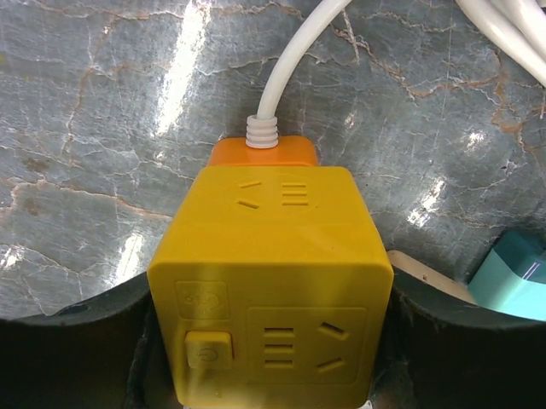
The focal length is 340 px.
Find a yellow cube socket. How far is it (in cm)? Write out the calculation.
Location: (269, 256)
Endpoints: (148, 272), (393, 272)
Size in pixels = 393 − 148 = 245 px
True size ≈ 5.9 cm
Depth = focal length × true size ÷ size in pixels = 340 × 5.9 ÷ 245 = 8.2 cm
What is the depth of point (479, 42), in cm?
13.5
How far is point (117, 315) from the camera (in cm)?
7.0
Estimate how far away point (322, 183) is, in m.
0.111
